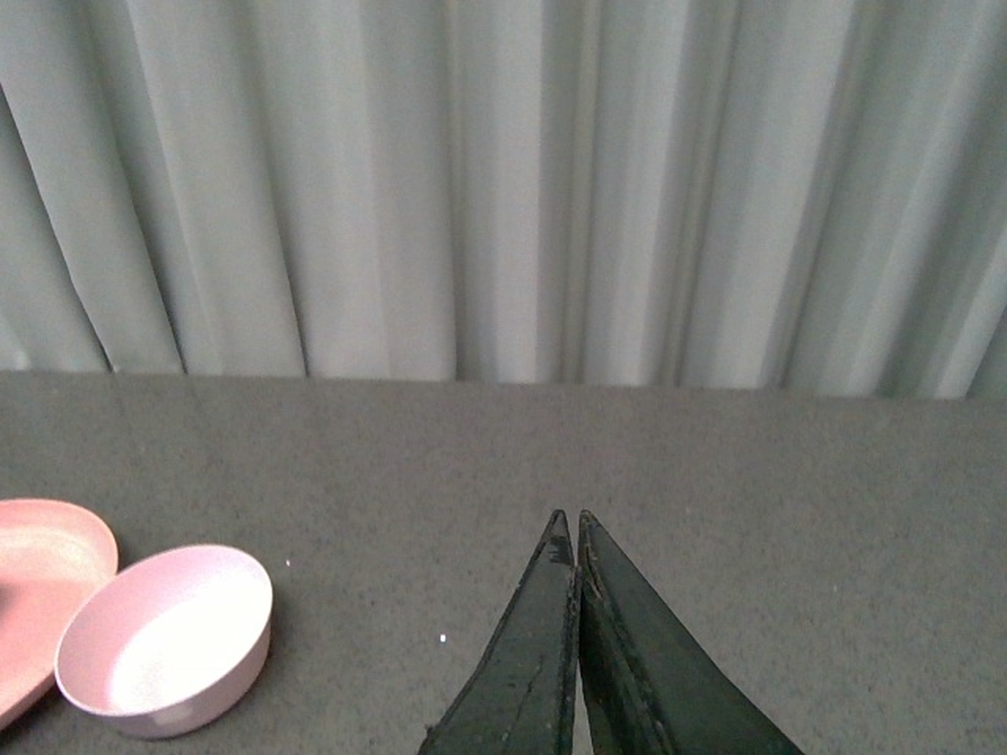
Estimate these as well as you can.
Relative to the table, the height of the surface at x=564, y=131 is 26.6 centimetres.
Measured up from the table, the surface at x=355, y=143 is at 25.9 centimetres.
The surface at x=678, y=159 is 24.4 centimetres above the table.
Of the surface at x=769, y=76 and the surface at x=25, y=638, the surface at x=769, y=76 is higher.
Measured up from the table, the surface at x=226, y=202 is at 20.7 centimetres.
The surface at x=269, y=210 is 19.4 centimetres above the table.
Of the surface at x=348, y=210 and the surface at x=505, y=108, the surface at x=505, y=108 is higher.
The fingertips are 29.4 centimetres off the table.
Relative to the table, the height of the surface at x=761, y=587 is 0.0 centimetres.
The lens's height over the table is 36.5 centimetres.
